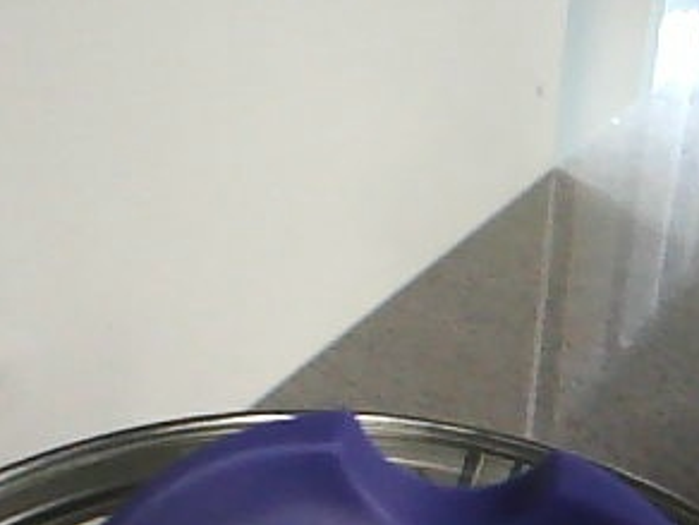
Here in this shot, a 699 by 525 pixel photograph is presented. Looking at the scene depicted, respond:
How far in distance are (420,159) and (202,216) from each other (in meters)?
0.185

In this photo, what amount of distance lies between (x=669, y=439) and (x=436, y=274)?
18.6 centimetres

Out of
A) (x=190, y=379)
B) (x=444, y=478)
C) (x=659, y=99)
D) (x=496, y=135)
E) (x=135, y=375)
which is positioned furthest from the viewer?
(x=659, y=99)

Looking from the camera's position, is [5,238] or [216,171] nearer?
[5,238]

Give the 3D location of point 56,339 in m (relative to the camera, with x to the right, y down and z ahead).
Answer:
(-0.107, 0.028, 0.441)

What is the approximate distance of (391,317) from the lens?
0.640 metres

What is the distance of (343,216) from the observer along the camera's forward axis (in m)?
0.595

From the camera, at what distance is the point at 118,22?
426mm

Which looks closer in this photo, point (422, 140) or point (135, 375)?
point (135, 375)

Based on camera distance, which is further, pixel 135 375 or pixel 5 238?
pixel 135 375

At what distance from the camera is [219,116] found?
1.598 feet

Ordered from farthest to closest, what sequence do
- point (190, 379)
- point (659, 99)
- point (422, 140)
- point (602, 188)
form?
point (659, 99)
point (602, 188)
point (422, 140)
point (190, 379)

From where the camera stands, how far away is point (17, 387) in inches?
16.96

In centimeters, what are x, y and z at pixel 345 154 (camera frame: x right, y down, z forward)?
(-0.2, -5.2, 58.0)

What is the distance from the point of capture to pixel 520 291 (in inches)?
26.20

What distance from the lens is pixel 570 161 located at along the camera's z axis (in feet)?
2.713

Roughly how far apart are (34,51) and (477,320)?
1.024 feet

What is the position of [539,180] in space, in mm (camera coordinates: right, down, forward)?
(129, -55, 797)

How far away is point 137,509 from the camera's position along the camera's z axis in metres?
0.098

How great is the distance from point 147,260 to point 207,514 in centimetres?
38.0

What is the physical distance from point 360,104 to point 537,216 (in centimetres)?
21.3

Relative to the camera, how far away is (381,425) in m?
0.198

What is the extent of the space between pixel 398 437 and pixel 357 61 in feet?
1.277
